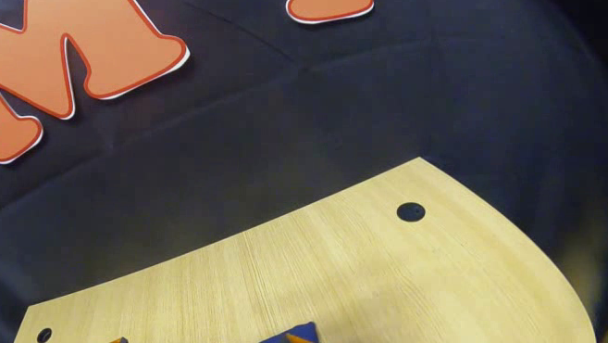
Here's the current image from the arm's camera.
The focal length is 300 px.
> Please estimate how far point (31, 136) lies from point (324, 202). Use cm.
Around 54.9 cm.
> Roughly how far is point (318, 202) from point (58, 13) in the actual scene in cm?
Around 58.9 cm.
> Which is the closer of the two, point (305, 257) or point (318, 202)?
Point (305, 257).
